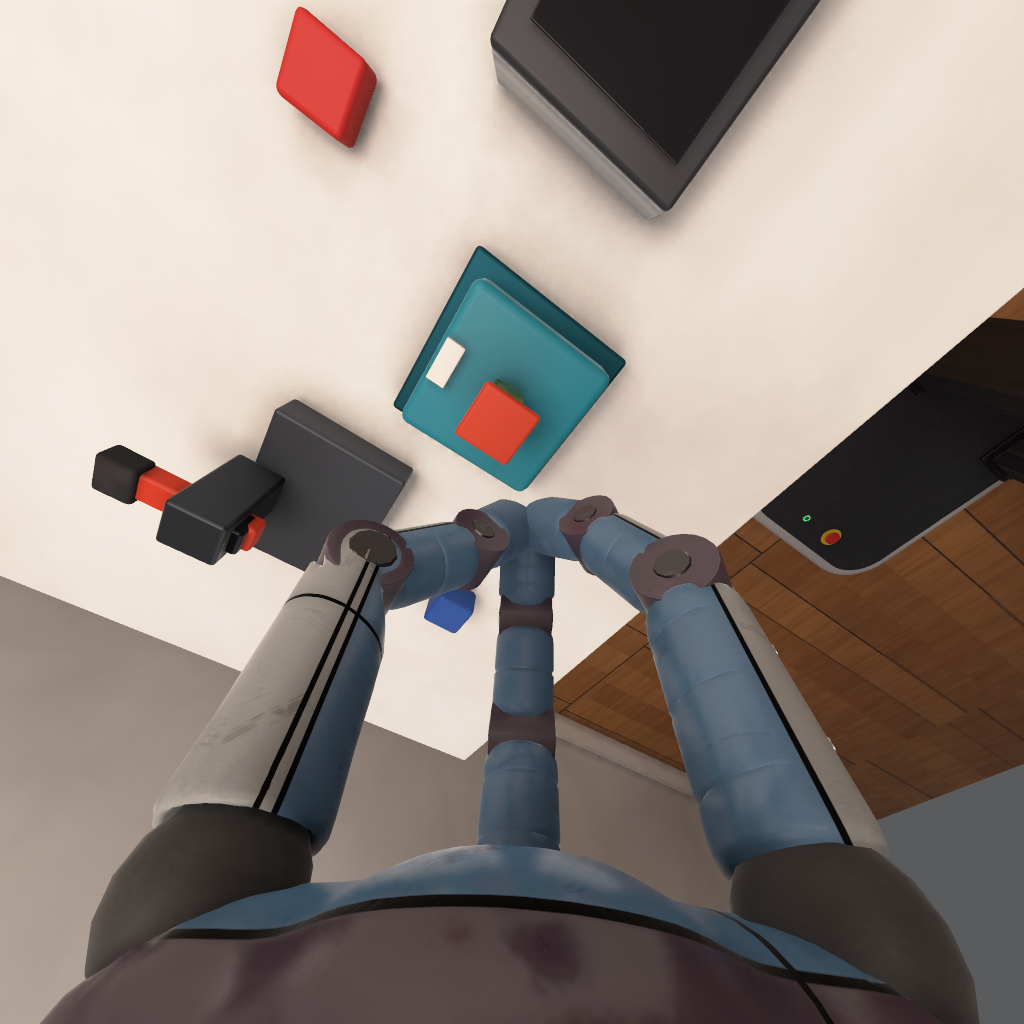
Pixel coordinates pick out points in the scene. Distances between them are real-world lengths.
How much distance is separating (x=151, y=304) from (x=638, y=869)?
214.9 centimetres

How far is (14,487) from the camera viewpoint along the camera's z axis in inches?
19.29

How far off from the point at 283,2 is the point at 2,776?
1430 mm

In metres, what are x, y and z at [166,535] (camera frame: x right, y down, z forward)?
(-0.291, 0.020, 0.343)

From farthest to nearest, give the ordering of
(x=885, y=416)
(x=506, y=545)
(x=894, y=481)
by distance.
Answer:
(x=894, y=481) → (x=885, y=416) → (x=506, y=545)

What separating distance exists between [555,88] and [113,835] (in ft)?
4.851

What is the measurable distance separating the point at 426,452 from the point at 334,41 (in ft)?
0.998

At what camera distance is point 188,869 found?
0.039m

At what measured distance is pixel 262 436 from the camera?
445 mm

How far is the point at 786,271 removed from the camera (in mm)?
350

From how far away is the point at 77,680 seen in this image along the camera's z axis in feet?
3.422

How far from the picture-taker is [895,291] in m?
0.354

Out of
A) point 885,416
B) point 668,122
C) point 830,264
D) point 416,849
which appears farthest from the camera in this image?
point 416,849

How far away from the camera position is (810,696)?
1754 millimetres

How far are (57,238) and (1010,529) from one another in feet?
7.305

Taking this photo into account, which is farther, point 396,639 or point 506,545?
point 396,639

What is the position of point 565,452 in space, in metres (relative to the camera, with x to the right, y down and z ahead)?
(0.058, -0.065, 0.441)

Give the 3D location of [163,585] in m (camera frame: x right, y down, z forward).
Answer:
(-0.482, 0.102, 0.563)

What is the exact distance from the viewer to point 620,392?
407 mm

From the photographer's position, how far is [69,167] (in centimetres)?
33.1

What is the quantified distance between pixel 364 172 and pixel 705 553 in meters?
0.405

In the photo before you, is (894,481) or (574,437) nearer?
(574,437)

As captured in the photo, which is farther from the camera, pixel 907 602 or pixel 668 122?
pixel 907 602
